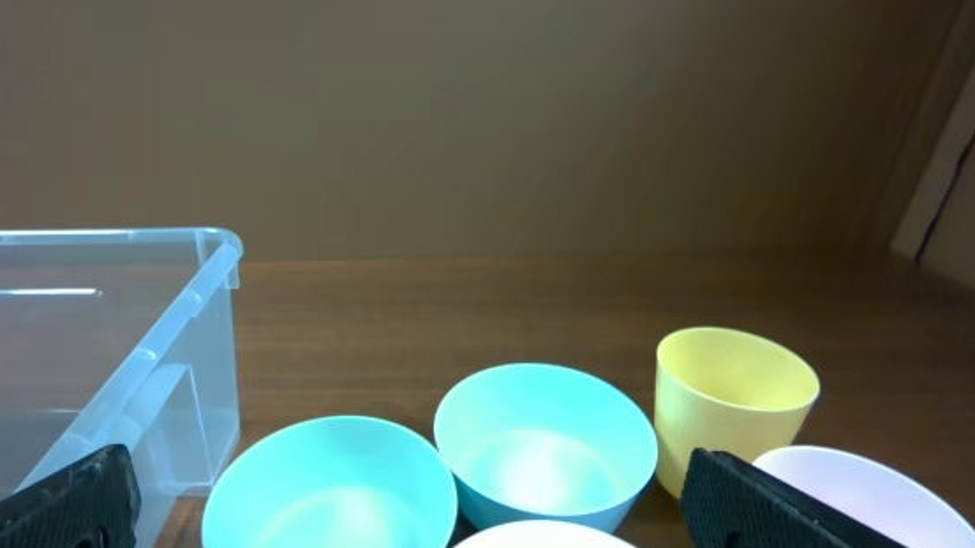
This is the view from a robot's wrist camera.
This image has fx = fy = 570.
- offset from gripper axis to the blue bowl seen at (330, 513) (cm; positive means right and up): -5, -19
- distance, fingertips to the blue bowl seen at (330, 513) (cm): 25
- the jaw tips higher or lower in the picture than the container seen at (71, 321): lower
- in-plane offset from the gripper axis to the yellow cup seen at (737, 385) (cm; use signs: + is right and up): 18, -13
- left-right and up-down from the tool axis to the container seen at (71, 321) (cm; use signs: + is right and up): -22, -11
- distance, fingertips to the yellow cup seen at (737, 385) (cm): 31
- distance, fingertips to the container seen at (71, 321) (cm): 35
